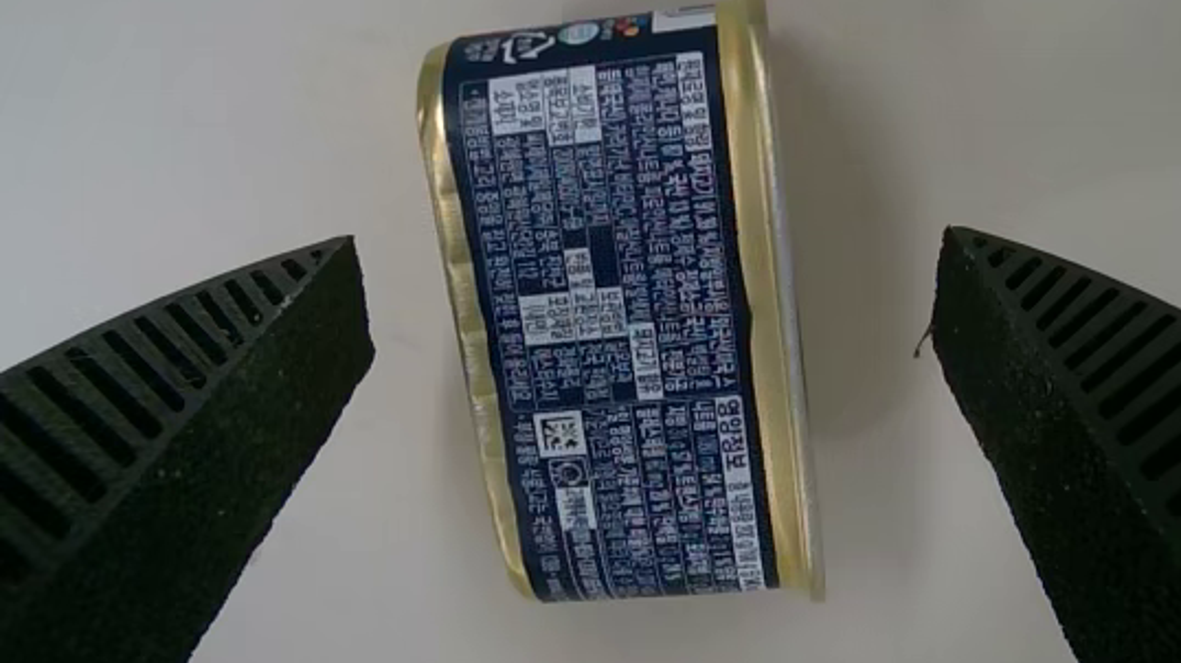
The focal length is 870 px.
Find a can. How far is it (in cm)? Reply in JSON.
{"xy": [602, 159], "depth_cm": 11.9}
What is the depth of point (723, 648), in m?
0.194
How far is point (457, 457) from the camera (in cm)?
18.4
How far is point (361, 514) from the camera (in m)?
0.187
